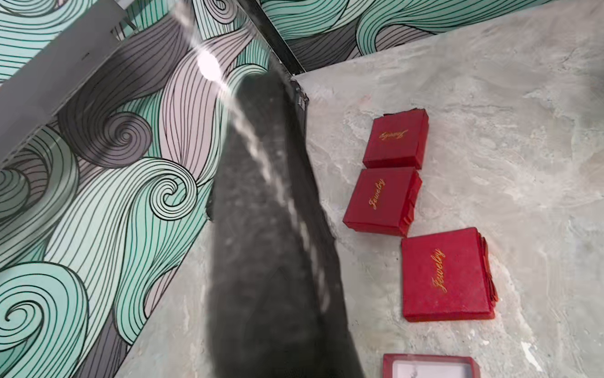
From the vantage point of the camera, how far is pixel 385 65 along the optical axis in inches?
24.25

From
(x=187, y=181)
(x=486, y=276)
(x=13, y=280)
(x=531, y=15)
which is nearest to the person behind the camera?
(x=486, y=276)

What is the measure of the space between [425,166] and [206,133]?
0.524 m

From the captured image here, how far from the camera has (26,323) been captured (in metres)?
0.552

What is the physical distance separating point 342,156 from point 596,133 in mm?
346

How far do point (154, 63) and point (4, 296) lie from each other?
17.79 inches

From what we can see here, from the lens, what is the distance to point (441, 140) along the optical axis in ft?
1.420

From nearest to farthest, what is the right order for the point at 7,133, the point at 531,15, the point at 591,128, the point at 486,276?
the point at 486,276, the point at 591,128, the point at 7,133, the point at 531,15

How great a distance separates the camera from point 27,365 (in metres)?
0.557

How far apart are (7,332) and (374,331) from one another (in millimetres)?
583

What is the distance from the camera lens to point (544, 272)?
0.930 feet

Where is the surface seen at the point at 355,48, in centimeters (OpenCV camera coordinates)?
(13.8, -33.5, 74.9)

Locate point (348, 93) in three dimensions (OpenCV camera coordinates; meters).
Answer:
(0.102, -0.192, 0.640)

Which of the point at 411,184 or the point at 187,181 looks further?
the point at 187,181

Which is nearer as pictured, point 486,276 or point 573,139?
point 486,276

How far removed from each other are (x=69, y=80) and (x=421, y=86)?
1.763 ft

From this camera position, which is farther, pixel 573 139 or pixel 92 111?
pixel 92 111

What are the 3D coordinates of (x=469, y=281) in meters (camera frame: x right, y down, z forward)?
(0.167, 0.085, 0.301)

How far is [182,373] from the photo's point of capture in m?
0.506

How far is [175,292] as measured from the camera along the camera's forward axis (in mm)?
634

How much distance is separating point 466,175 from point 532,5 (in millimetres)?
384

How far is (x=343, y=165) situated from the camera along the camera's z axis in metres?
0.536

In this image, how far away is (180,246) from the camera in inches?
28.26
